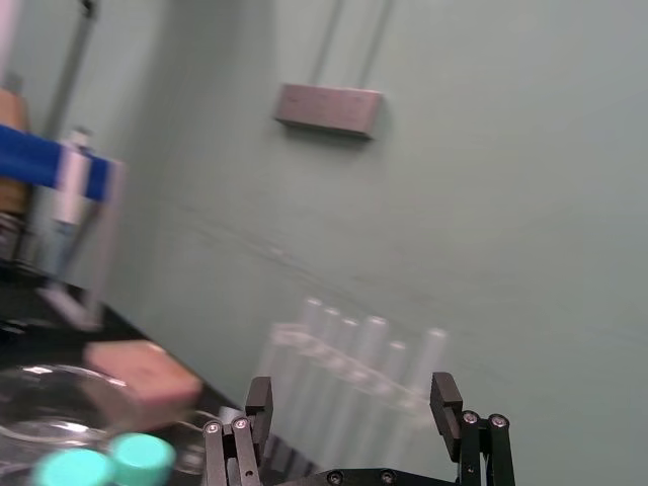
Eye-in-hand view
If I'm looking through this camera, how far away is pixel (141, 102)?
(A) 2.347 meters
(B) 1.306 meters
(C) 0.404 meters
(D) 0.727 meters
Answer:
B
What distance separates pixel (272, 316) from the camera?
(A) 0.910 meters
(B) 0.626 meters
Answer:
A
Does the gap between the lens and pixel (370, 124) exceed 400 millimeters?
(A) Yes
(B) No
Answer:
A
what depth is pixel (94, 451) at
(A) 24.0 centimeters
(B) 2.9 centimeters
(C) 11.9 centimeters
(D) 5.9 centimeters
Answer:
A
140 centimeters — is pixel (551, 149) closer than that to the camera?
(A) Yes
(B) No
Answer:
A
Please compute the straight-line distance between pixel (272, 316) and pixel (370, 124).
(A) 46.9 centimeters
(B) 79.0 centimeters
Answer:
A
